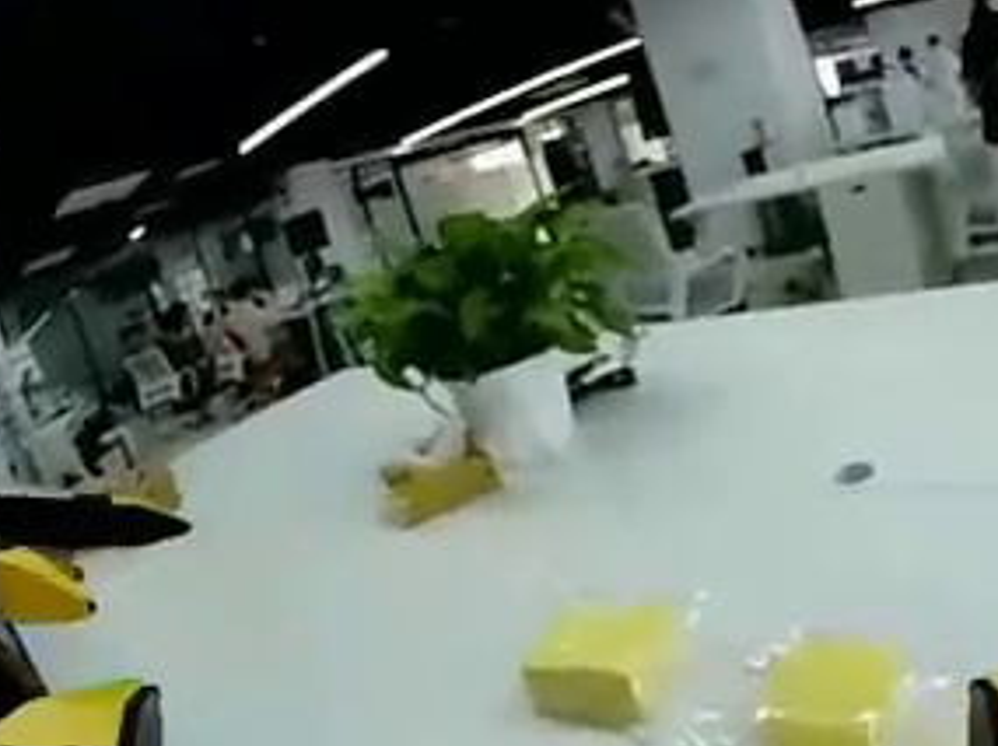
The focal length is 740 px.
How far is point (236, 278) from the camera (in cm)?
585.9
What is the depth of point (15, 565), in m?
0.23
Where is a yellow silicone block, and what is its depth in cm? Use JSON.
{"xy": [828, 688], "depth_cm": 35.5}
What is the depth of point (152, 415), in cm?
545.9
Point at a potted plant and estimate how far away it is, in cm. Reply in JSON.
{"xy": [477, 313], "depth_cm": 81.8}
